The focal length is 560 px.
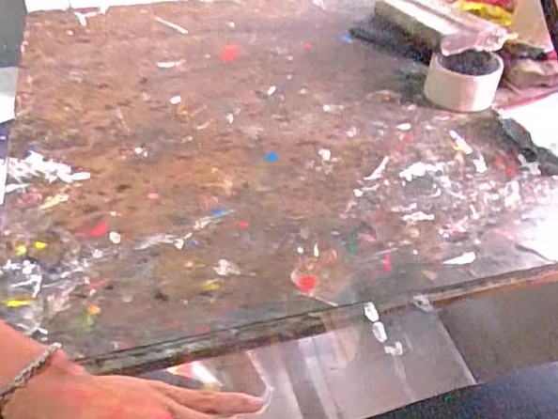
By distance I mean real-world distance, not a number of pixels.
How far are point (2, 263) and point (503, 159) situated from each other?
1.687 ft

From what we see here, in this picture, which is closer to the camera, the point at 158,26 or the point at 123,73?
the point at 123,73

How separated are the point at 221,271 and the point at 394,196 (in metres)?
0.20

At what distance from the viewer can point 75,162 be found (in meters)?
0.58

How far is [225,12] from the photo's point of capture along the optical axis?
2.767 ft

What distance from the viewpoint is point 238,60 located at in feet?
2.38

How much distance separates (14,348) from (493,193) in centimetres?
46.3

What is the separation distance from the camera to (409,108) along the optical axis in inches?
26.95

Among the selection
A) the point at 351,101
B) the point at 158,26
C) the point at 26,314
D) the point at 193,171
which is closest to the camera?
the point at 26,314

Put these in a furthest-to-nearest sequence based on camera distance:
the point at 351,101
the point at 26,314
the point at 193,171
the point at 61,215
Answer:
the point at 351,101 → the point at 193,171 → the point at 61,215 → the point at 26,314

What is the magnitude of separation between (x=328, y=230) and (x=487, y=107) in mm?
301

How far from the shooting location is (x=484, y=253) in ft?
1.72

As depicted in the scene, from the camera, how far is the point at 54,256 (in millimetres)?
491

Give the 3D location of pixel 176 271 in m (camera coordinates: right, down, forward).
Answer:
(-0.089, 0.053, 0.487)

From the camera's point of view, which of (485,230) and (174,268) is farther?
(485,230)

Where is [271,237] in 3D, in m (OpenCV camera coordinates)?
(-0.006, 0.025, 0.518)

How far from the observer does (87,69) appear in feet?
2.31

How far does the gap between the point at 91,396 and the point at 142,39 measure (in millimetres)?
521

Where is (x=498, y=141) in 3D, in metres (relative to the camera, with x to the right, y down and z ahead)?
(0.248, -0.077, 0.636)

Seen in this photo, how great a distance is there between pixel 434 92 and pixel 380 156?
13.5cm

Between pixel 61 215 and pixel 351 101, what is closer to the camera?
pixel 61 215

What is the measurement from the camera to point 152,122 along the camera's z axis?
2.082 ft

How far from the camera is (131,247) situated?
1.650ft
